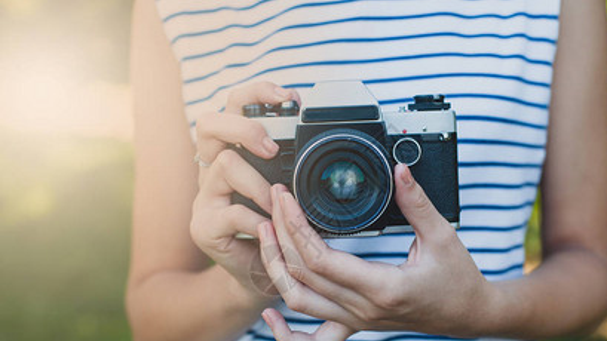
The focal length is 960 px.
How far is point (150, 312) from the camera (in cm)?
68.0
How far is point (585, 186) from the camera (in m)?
0.68
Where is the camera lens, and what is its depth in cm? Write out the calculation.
Pixel: (343, 181)
Edges: (340, 129), (345, 233)
Size in the image = √((345 - 340)² + (233 - 129)²) = 104 px
True size ≈ 6.4 cm
Depth = focal length × true size / size in the image = 960 × 6.4 / 104 = 59.1 cm
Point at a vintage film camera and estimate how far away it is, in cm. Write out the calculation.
Pixel: (358, 156)
Edges: (236, 147), (456, 165)
Size in the image = √((456 - 236)² + (165 - 147)²) = 221 px
True size ≈ 13.6 cm
Depth = focal length × true size / size in the image = 960 × 13.6 / 221 = 59.1 cm
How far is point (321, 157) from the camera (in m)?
0.59
